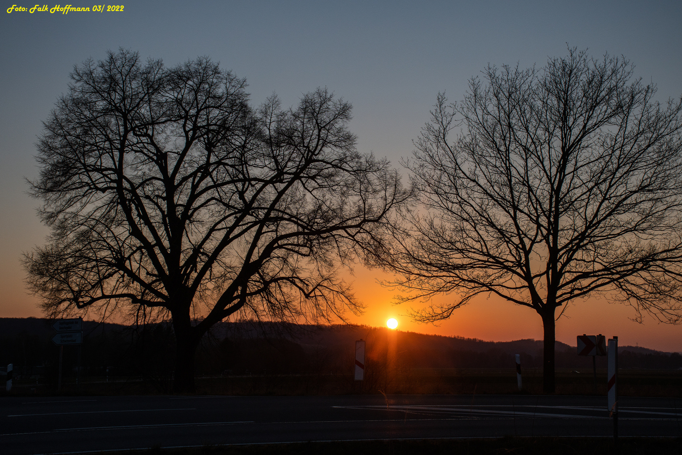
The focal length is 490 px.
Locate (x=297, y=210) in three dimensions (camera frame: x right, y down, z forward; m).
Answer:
(-1.67, -0.65, 18.95)

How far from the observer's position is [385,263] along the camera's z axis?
726 inches

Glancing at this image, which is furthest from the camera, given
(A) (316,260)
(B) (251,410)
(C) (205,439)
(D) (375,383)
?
(A) (316,260)

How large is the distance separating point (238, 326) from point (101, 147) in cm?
814

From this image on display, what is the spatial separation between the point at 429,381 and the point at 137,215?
40.7 ft

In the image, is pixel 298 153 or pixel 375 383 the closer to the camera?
pixel 375 383

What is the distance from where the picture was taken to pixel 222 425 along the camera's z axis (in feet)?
25.6

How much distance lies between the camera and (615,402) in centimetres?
623

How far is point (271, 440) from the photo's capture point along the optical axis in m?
6.66

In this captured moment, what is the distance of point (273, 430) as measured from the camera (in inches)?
293

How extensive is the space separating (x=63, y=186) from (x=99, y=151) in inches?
68.2

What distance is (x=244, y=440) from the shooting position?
21.8ft

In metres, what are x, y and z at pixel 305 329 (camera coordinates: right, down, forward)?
(-1.36, 3.85, 18.69)

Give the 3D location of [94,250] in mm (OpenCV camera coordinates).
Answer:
(-8183, 776, 16391)

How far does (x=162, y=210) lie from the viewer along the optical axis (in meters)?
18.0

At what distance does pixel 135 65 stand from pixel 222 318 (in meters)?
10.0

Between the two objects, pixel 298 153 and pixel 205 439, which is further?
pixel 298 153

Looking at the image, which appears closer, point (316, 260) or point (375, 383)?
point (375, 383)

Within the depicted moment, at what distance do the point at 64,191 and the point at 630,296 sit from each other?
19.2 meters

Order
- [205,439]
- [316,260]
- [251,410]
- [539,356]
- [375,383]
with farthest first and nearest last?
[539,356], [316,260], [375,383], [251,410], [205,439]

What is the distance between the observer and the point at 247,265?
1828cm

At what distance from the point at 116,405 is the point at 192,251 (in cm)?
774

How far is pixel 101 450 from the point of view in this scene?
5883mm
